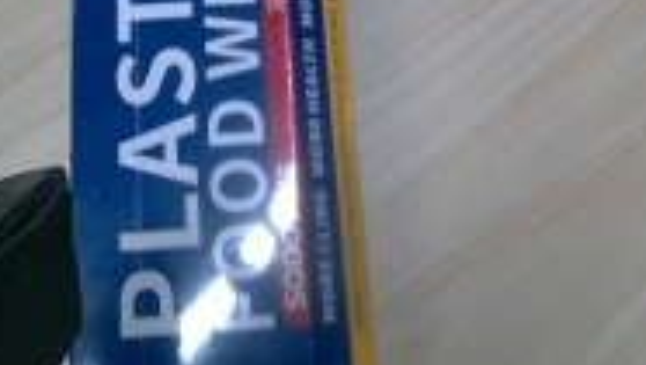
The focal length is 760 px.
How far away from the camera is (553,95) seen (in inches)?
7.94

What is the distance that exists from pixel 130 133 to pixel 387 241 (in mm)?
79

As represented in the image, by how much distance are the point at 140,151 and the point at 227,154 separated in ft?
0.048

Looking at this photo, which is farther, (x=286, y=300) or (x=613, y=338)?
(x=613, y=338)

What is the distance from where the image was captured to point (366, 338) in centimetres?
12.6

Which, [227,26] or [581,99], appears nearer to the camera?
[227,26]

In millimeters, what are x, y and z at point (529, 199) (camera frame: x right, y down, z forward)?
(53, 4, 194)

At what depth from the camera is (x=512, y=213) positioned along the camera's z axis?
0.632ft

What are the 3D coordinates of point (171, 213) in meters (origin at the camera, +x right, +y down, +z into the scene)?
(-0.025, 0.005, 0.125)

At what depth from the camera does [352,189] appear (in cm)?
13.4

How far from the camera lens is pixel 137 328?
4.74 inches

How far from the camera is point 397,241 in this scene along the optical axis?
18.6 centimetres

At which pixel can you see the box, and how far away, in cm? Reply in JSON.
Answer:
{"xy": [220, 168], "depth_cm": 12.7}

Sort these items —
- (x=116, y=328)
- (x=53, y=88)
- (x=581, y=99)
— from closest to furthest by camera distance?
(x=116, y=328), (x=53, y=88), (x=581, y=99)

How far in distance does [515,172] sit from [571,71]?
0.112 feet

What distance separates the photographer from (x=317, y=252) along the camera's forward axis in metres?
0.126

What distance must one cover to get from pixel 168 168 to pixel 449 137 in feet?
0.296

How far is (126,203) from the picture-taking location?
125 mm
